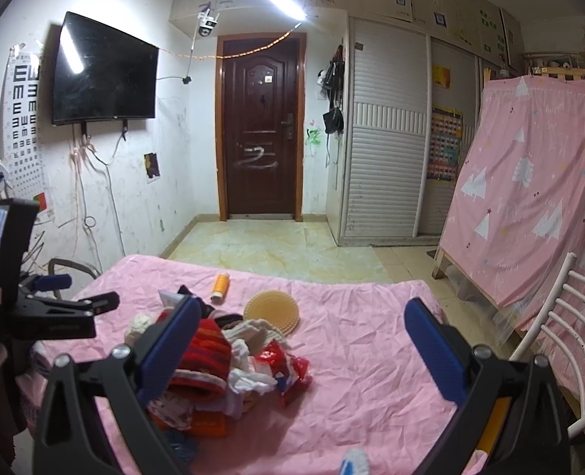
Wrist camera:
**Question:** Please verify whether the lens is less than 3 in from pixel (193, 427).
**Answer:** no

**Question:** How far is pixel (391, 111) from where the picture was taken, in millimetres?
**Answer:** ~1676 mm

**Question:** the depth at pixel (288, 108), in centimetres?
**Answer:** ~225.0 cm

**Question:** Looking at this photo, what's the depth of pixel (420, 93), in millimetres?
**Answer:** ~1592 mm

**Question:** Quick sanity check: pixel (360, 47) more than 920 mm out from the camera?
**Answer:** yes

